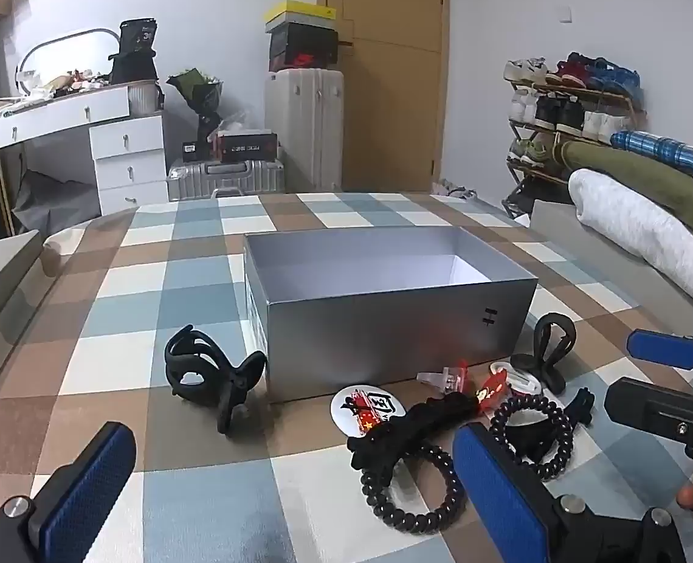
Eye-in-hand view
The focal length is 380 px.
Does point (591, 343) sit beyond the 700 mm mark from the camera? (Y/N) N.
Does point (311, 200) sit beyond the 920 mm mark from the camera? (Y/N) N.
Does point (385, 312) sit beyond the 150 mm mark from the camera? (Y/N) Y.
